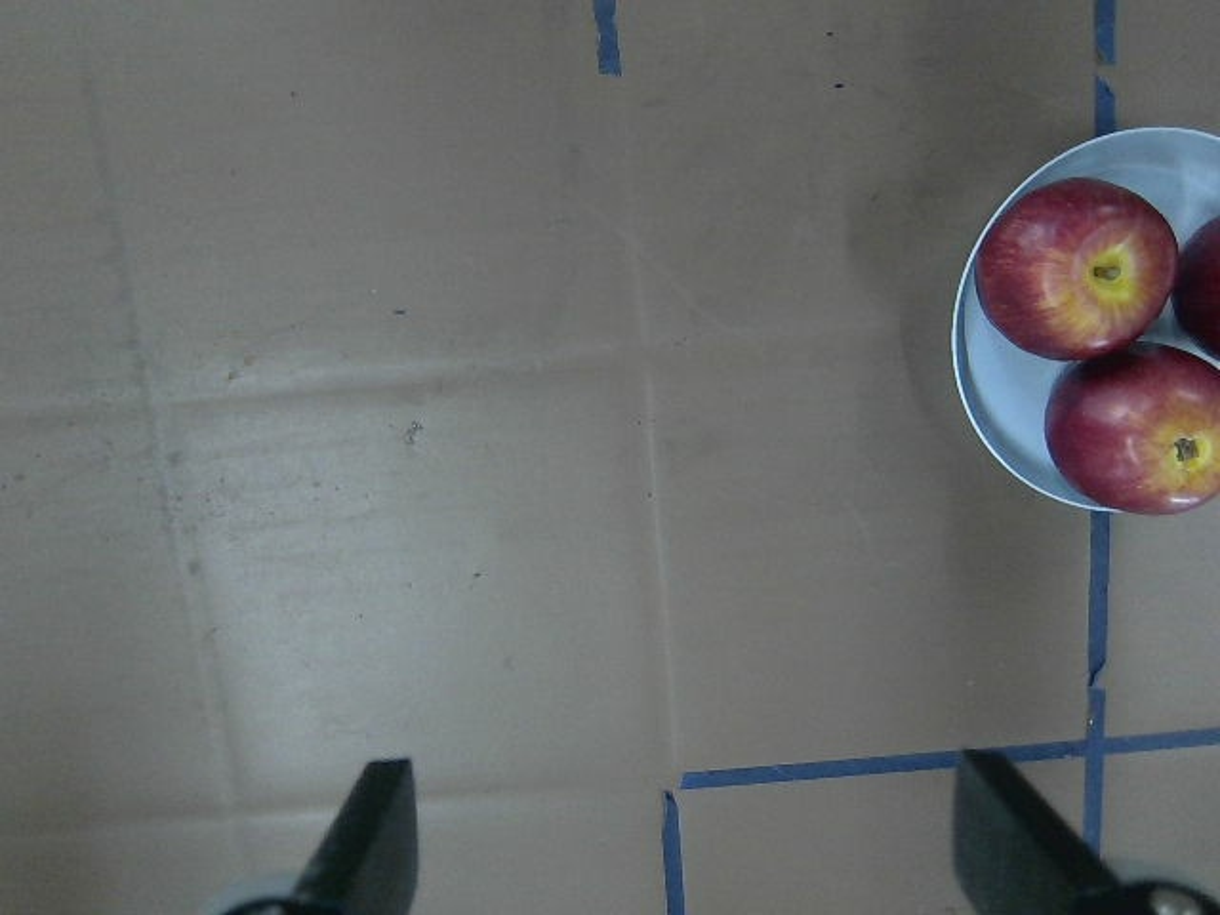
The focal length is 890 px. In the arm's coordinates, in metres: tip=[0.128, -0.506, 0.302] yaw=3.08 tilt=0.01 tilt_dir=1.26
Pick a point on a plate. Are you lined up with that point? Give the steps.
Plate: pixel (1167, 162)
Where the gripper would land: (640, 497)
Error right in the picture ~ 0.256 m
Error up in the picture ~ 0.159 m
Picture right, in the arm's axes = (cos(yaw), sin(yaw)) = (cos(3.08), sin(3.08)) = (-0.998, 0.062)
Picture up, in the arm's axes = (-sin(yaw), cos(yaw)) = (-0.062, -0.998)
Move = error right * picture right + error up * picture up = 0.256 * (-0.998, 0.062) + 0.159 * (-0.062, -0.998) = (-0.265, -0.143) m
Goal = tip + move = (0.128, -0.506) + (-0.265, -0.143) = (-0.137, -0.649) m
Length of the move = sqrt((-0.265)**2 + (-0.143)**2) = 0.301 m
Lined up (within 0.02 m)? 0.301 >= 0.02, so no
